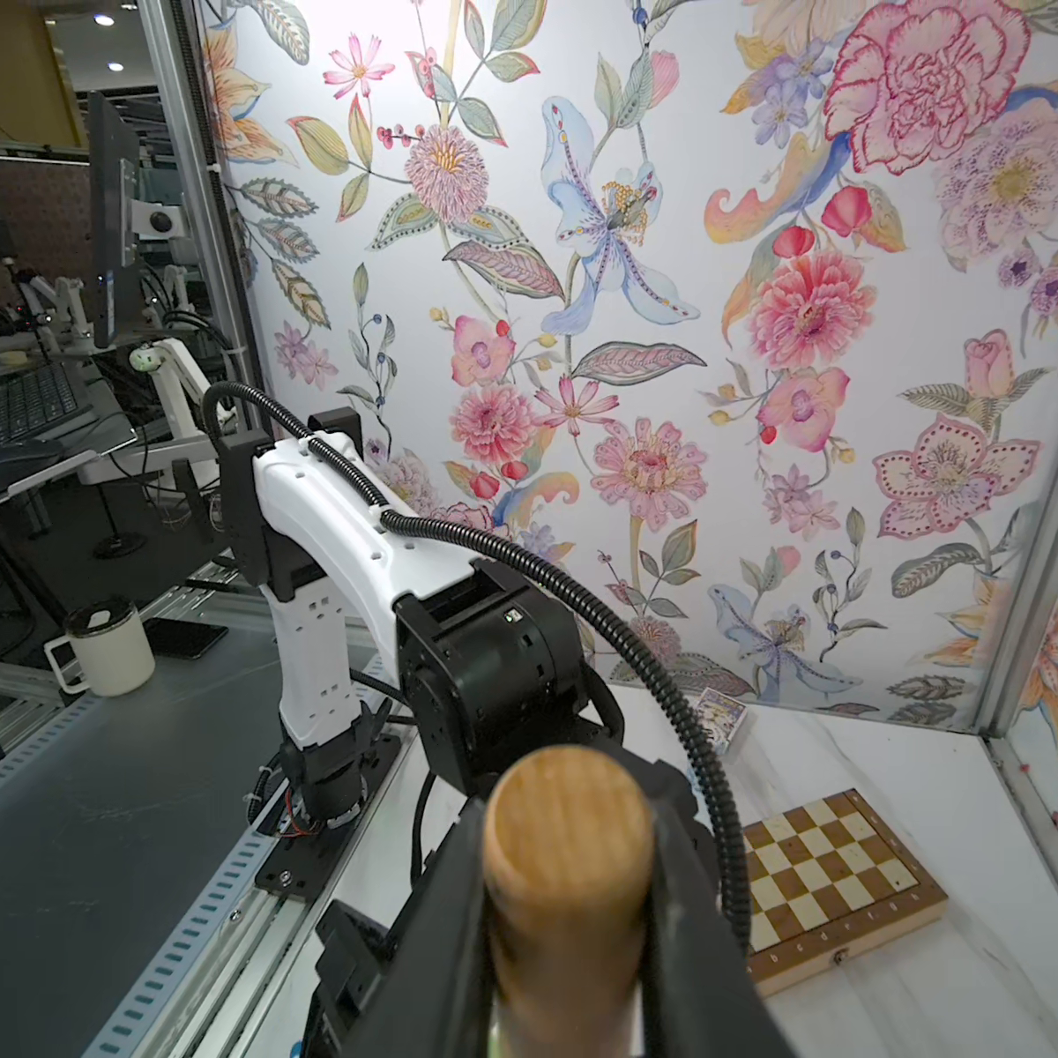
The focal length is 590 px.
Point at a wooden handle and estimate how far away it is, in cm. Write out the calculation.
Location: (566, 850)
Edge pixels: (490, 901), (644, 901)
Apparent size = 644 - 490 = 154 px
Actual size ≈ 1.9 cm
Distance = focal length × actual size / apparent size = 590 × 1.9 / 154 = 7.3 cm
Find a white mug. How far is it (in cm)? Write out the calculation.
Location: (101, 629)
Edge pixels: (83, 607), (114, 695)
Apparent size = √((114 - 83)² + (695 - 607)²) = 93 px
Actual size ≈ 11.7 cm
Distance = focal length × actual size / apparent size = 590 × 11.7 / 93 = 74.2 cm
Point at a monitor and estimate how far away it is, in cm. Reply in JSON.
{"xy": [114, 145], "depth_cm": 63.6}
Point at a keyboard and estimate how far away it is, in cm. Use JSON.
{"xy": [37, 406], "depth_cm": 71.9}
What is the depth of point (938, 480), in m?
0.70
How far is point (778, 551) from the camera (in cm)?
78.0
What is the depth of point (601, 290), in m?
0.70
